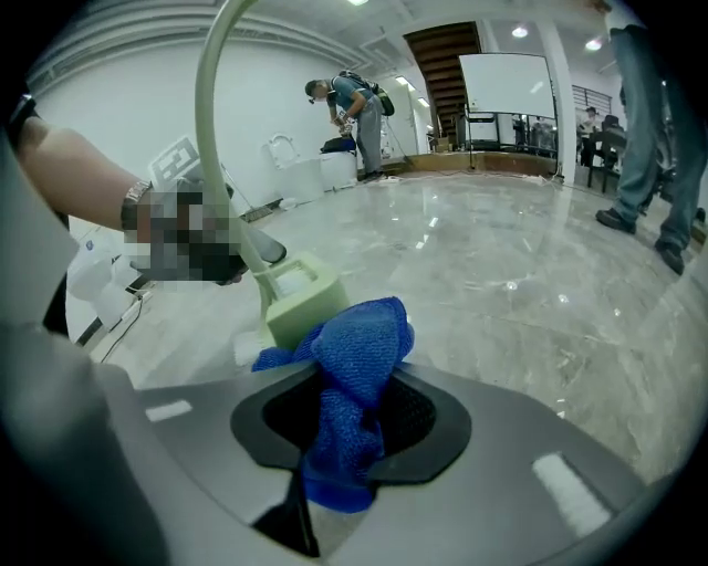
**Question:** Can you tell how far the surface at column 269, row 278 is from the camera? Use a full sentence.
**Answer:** The surface at column 269, row 278 appears at a camera distance of 12.9 centimetres.

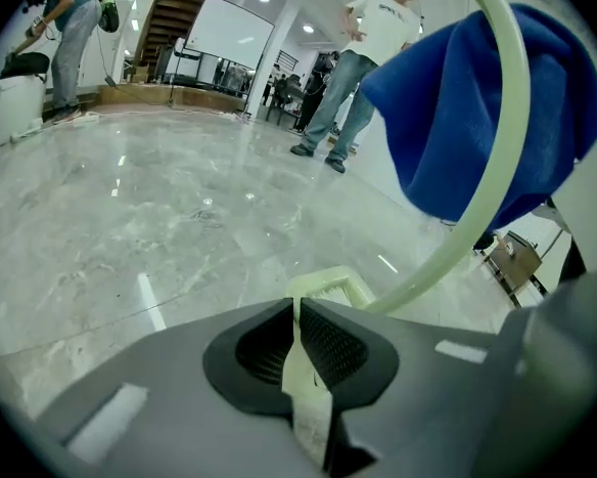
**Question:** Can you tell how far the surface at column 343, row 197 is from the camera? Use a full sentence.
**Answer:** The surface at column 343, row 197 appears at a camera distance of 68.2 centimetres.

